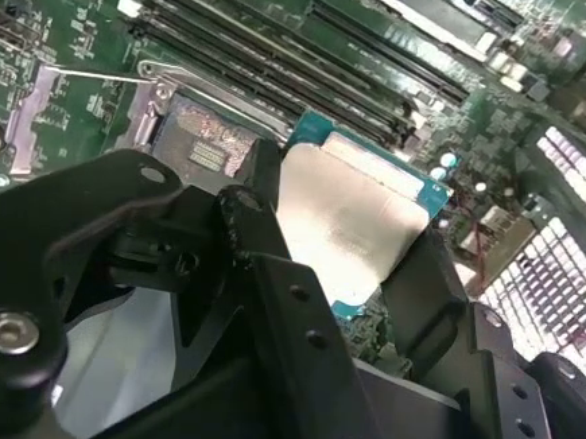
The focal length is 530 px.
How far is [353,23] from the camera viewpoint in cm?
25.9

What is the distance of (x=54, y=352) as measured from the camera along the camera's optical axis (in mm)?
62

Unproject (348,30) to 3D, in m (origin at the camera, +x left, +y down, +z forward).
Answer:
(-0.026, -0.090, 0.255)

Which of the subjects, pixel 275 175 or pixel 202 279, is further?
pixel 275 175

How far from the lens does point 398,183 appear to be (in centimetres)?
13.9

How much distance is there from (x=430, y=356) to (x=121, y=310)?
228 mm

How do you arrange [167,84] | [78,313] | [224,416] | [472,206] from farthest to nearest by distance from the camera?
1. [472,206]
2. [167,84]
3. [78,313]
4. [224,416]

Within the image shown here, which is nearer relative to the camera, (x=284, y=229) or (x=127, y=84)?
(x=284, y=229)

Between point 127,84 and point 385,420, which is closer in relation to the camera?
point 385,420

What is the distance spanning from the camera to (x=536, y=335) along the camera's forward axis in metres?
0.23

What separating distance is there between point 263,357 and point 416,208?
0.08 metres

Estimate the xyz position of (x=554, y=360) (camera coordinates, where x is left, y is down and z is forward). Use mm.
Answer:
(-56, 30, 111)

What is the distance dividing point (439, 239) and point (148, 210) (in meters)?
0.08

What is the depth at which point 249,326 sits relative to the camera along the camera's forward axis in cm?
8.4

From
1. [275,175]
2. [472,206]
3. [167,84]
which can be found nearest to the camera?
[275,175]

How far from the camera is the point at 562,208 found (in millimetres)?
257

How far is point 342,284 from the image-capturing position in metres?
0.15

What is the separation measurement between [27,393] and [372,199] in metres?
0.10

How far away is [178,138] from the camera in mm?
291

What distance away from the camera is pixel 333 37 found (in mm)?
263

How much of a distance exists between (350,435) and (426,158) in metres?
0.24

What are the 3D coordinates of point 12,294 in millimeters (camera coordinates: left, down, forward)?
(34, 9, 66)

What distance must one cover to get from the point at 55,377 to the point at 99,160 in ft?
0.16
